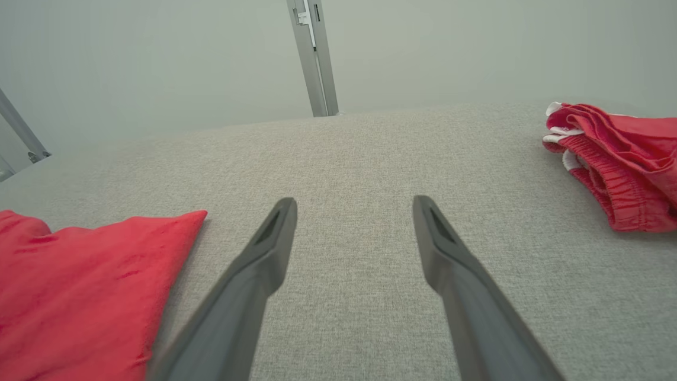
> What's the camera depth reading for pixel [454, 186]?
0.269 m
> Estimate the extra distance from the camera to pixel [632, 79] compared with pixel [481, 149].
0.329 m
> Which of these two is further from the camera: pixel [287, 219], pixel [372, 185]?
pixel [372, 185]
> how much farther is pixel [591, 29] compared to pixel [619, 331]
0.437 m
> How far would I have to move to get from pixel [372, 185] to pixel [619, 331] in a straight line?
0.201 m
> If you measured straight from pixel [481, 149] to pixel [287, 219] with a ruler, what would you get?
0.283 m
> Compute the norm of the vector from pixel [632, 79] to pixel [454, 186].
0.746 m
